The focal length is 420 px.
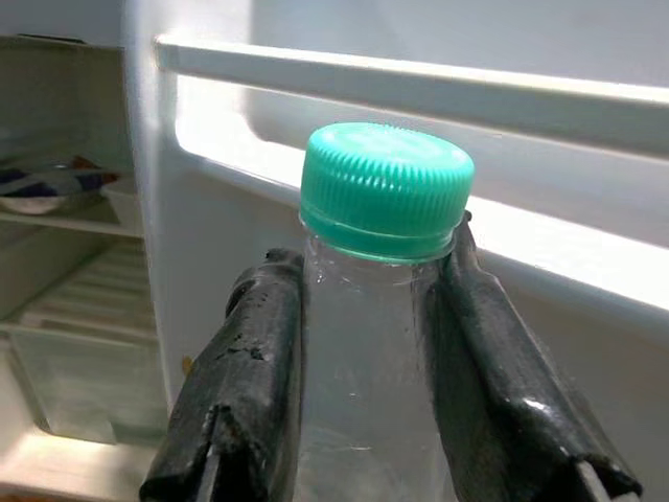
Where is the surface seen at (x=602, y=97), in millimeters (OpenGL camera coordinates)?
(60, 33, -93)

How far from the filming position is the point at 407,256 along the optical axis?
0.237 ft

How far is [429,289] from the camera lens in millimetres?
79

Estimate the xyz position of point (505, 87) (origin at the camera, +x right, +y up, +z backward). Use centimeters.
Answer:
(4.1, 3.8, -10.1)

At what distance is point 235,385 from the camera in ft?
0.186

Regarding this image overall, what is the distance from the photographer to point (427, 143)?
7.9 cm

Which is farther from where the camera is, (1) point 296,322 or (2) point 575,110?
(2) point 575,110

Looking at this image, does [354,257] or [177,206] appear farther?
[177,206]

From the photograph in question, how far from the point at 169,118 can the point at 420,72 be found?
13.0 centimetres

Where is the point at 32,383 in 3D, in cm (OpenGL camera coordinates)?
(-45.9, -20.9, -64.6)

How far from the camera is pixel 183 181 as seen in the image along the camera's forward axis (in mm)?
211

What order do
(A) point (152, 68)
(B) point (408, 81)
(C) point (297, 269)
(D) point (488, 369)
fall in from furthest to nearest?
(A) point (152, 68), (B) point (408, 81), (C) point (297, 269), (D) point (488, 369)

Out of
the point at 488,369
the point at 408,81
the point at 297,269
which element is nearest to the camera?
the point at 488,369

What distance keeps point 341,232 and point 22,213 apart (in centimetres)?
58.7

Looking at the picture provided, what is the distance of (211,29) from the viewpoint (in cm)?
19.9

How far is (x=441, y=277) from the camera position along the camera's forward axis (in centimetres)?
7.7

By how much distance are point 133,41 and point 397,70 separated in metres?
0.124

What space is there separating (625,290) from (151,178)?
199 millimetres

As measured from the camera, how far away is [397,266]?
7.6 centimetres

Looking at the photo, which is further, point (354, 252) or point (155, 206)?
point (155, 206)

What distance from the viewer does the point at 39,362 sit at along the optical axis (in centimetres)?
62.3
